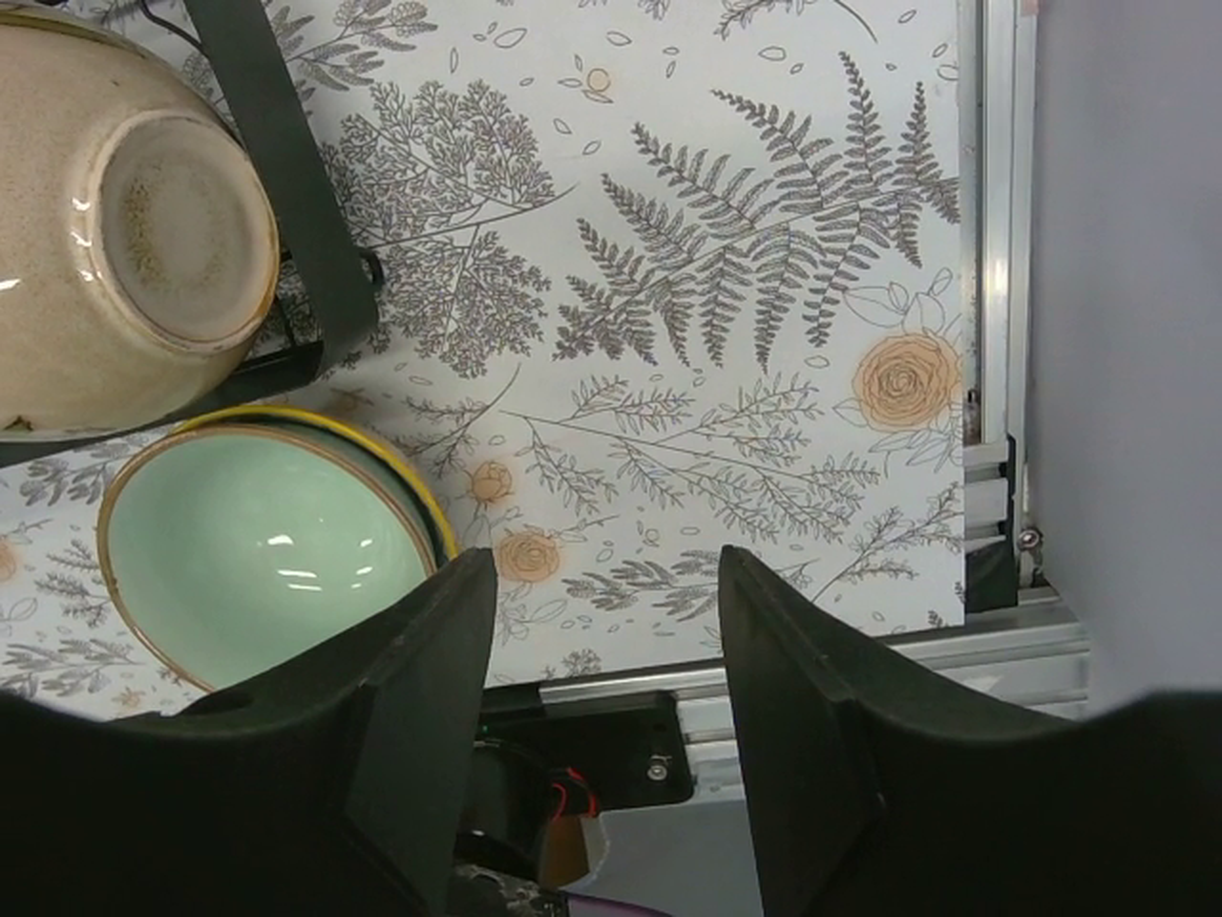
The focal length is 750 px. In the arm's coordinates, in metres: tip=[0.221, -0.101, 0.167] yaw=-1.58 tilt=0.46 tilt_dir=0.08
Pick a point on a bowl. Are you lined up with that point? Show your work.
Bowl: pixel (138, 220)
Where the gripper would land: (627, 352)
Gap right in the image ≈ -0.119 m
Gap up in the image ≈ 0.059 m
Image right, in the arm's axes = (cos(yaw), sin(yaw)) = (cos(-1.58), sin(-1.58)) = (-0.009, -1.000)
Image up, in the arm's axes = (-sin(yaw), cos(yaw)) = (1.000, -0.009)
Move = gap right × image right + gap up × image up = -0.119 × (-0.009, -1.000) + 0.059 × (1.000, -0.009) = (0.060, 0.118) m
New position = tip + move = (0.221, -0.101) + (0.060, 0.118) = (0.281, 0.017) m
Length of the move = √(0.060² + 0.118²) = 0.132 m
Lined up (within 0.02 m)? 0.132 ≥ 0.02, so no
